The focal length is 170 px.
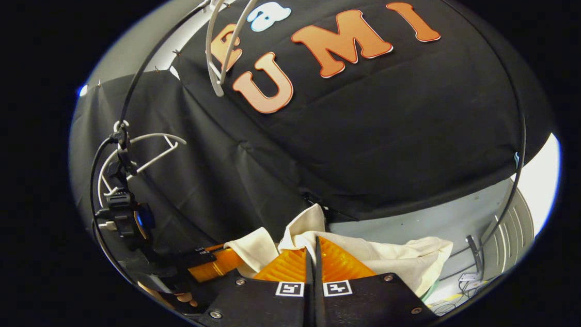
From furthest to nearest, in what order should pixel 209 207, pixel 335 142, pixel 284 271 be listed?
1. pixel 335 142
2. pixel 209 207
3. pixel 284 271

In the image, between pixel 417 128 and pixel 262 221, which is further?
pixel 262 221

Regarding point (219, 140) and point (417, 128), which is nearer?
point (417, 128)

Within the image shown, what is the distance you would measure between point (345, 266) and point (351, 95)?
0.76 m

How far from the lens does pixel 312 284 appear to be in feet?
0.26

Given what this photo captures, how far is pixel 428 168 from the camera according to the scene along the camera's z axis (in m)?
0.72

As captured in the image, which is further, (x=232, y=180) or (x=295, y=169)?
(x=295, y=169)

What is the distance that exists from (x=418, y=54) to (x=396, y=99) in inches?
11.69

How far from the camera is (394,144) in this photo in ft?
2.41

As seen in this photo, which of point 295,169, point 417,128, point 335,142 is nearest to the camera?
point 417,128

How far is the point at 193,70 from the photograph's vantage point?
87.0cm

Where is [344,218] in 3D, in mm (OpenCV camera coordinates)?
(459, 548, 1314)

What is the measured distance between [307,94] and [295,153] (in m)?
0.45

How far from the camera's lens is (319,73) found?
2.143ft

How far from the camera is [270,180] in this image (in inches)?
43.78

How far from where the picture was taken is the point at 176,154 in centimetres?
73.5

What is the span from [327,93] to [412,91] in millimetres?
417

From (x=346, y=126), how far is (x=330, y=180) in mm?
469

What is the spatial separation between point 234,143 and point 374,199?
1092 mm

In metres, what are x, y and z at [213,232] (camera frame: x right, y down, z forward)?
(-0.403, 0.393, 0.708)

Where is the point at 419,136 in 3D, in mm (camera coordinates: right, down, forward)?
(650, -154, 643)

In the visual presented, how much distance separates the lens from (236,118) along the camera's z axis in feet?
3.38

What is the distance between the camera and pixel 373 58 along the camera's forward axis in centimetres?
50.8
